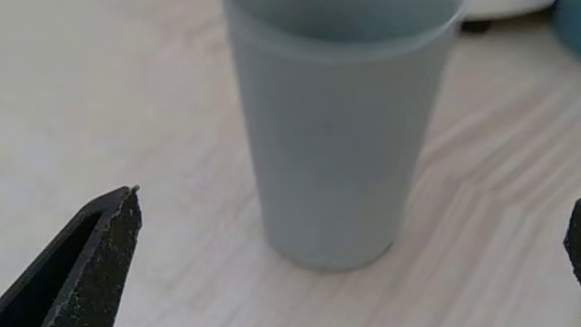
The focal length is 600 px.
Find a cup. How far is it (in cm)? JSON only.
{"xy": [340, 91], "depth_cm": 19.3}
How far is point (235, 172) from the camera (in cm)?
31.6
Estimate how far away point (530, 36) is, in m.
0.388
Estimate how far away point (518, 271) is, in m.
0.270
